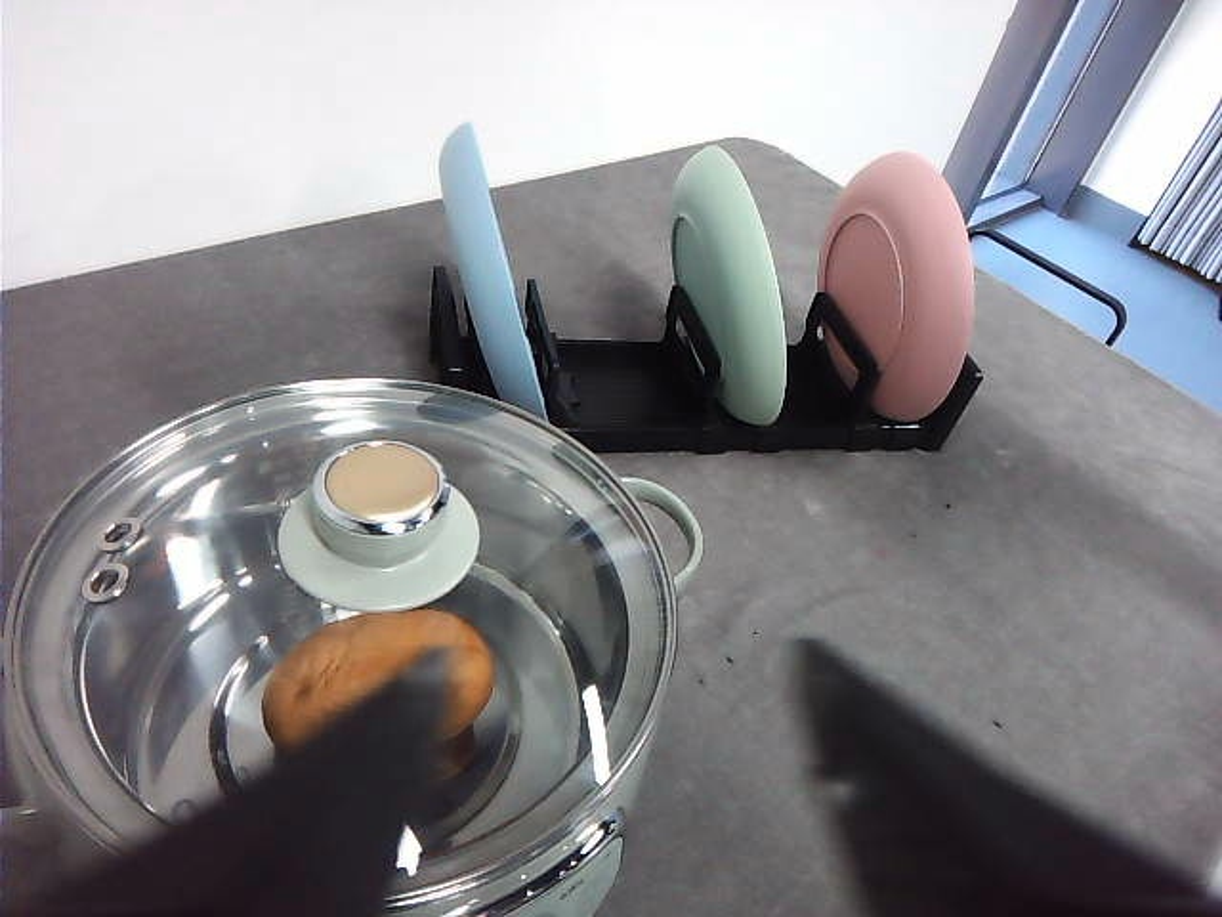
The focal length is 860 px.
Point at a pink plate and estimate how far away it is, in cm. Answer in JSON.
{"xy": [898, 277], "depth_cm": 60.4}
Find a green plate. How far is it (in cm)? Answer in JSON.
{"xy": [730, 277], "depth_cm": 55.8}
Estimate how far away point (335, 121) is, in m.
0.746
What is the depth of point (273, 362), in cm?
63.7
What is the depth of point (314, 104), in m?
0.723
